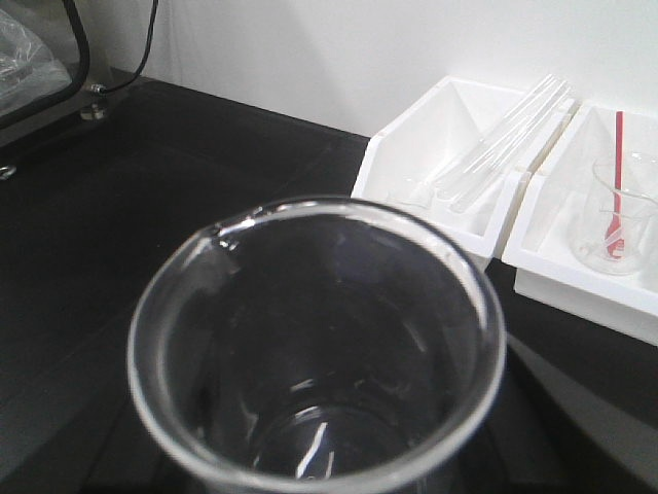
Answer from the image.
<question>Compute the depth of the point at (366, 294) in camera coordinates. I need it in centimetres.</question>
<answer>Depth: 11.4 centimetres.</answer>
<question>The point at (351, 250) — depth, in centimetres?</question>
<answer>About 11.3 centimetres from the camera.</answer>
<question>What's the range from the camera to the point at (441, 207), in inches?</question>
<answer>Looks like 24.7 inches.</answer>
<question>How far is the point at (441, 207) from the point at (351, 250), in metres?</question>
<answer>~0.532 metres</answer>
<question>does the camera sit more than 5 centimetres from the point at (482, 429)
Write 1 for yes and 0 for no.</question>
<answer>1</answer>
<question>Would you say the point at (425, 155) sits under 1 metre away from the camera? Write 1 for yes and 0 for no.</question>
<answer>1</answer>
